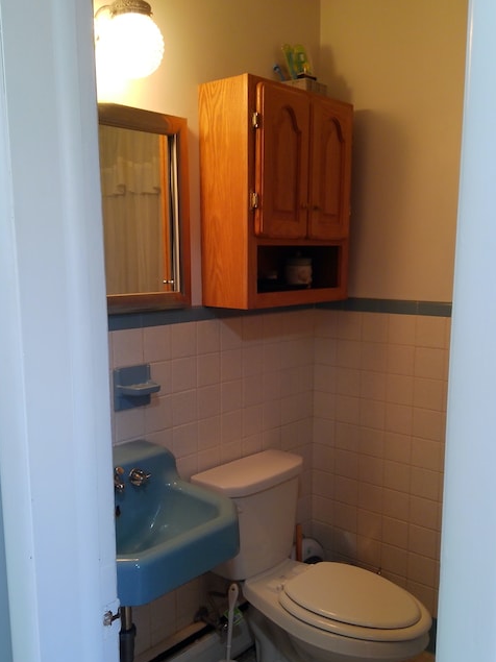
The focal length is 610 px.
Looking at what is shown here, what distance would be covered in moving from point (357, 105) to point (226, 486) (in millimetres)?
1434

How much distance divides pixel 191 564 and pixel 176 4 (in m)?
1.55

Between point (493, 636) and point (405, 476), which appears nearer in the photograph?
point (493, 636)

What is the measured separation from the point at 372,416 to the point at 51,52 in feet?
6.08

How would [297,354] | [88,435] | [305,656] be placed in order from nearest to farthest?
[88,435] → [305,656] → [297,354]

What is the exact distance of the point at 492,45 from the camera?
354mm

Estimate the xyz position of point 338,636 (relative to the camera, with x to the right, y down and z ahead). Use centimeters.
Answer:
(25, 85, 167)

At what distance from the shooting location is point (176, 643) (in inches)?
77.6

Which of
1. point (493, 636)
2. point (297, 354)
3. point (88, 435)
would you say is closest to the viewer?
point (493, 636)

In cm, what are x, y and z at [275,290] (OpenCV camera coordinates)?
(9, -13, 207)

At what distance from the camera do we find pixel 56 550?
0.79m

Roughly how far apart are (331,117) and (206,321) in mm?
798

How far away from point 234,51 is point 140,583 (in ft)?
5.28

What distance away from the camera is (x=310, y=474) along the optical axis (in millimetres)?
2517

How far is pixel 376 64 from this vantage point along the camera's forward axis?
2.21 metres

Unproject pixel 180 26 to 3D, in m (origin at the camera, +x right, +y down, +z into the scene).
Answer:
(-0.19, -0.88, 1.85)

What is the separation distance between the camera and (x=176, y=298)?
1875mm

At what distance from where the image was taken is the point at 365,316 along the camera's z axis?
7.64ft

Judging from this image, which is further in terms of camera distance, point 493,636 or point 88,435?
point 88,435

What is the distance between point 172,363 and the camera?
1902 millimetres

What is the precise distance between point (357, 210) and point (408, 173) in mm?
234

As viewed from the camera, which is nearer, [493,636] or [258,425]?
[493,636]

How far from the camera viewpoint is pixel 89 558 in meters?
0.81
